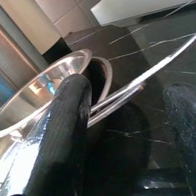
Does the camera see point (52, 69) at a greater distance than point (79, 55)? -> yes
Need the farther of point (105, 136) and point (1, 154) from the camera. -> point (1, 154)
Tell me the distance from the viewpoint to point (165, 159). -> 5.2 in
